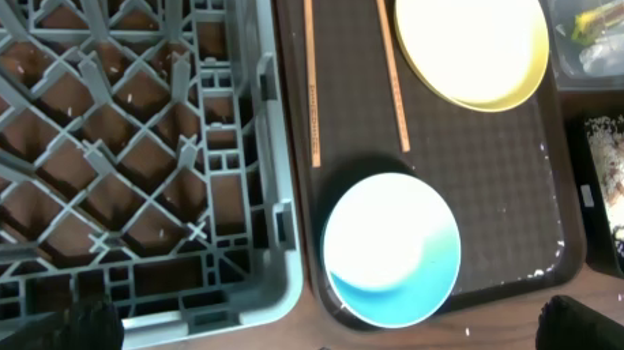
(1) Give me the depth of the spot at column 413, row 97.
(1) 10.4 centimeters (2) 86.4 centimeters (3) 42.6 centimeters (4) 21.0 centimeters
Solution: 3
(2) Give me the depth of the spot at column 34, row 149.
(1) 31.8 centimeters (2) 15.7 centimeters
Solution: 1
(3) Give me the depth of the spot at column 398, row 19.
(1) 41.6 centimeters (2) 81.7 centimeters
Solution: 1
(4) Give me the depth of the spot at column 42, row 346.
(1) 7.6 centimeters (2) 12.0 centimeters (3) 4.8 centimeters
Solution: 1
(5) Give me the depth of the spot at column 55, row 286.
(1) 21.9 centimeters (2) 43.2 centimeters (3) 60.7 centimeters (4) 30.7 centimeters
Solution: 4
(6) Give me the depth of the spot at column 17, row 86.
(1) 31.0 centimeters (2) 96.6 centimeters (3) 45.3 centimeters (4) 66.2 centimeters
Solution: 1
